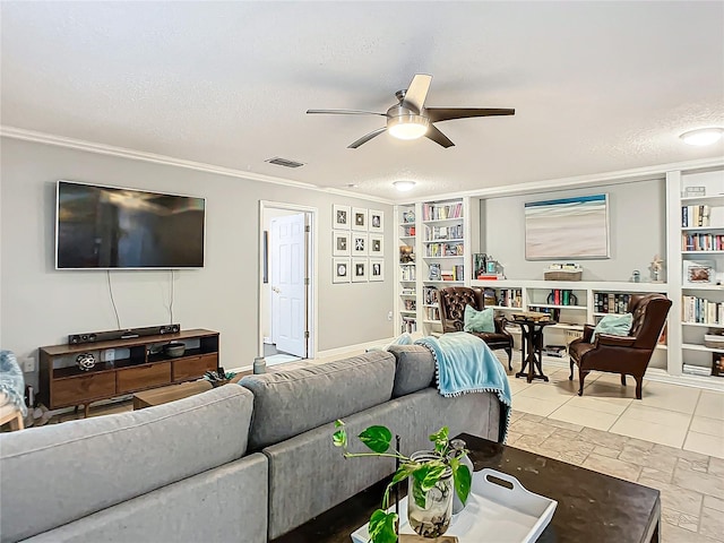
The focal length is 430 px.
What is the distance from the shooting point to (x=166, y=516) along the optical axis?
106 centimetres

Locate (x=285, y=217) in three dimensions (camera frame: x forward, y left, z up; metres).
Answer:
(6.22, 1.11, 0.78)

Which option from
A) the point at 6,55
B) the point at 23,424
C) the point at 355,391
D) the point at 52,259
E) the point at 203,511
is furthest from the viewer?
the point at 52,259

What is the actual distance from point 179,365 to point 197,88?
8.45ft

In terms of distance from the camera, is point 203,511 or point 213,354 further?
point 213,354

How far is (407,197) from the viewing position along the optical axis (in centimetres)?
676

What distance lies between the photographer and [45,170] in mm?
3641

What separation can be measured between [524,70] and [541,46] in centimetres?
25

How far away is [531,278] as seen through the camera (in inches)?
235

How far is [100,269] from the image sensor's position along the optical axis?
394 centimetres

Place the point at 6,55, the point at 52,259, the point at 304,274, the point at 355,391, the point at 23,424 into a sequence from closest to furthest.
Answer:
the point at 355,391, the point at 6,55, the point at 23,424, the point at 52,259, the point at 304,274

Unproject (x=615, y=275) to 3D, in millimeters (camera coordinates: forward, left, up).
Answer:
(5266, -3127, -49)

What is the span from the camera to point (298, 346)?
599cm

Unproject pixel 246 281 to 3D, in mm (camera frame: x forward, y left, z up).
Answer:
(5094, 1381, -115)

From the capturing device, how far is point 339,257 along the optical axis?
6.19 m

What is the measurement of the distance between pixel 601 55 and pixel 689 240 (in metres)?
3.41

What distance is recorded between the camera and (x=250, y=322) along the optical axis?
514 centimetres

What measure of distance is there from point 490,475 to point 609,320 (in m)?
3.59

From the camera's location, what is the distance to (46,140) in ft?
11.8

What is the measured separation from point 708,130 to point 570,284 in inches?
90.9

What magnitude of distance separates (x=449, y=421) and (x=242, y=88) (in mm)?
2275

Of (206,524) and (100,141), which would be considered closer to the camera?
(206,524)
